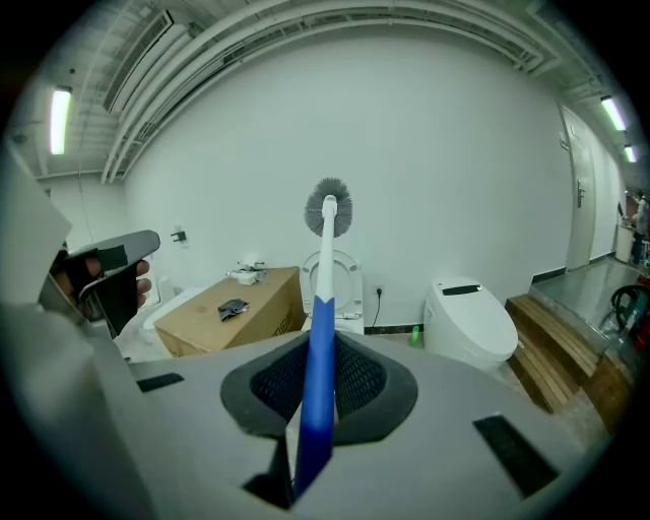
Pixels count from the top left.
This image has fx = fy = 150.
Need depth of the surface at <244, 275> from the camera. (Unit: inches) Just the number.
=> 38.9
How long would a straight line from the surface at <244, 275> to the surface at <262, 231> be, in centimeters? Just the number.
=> 35.4
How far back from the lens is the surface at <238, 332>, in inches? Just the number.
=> 19.6
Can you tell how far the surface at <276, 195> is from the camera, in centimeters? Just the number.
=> 100.4
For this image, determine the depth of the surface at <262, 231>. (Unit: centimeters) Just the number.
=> 109.4
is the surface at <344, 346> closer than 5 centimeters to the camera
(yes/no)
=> No
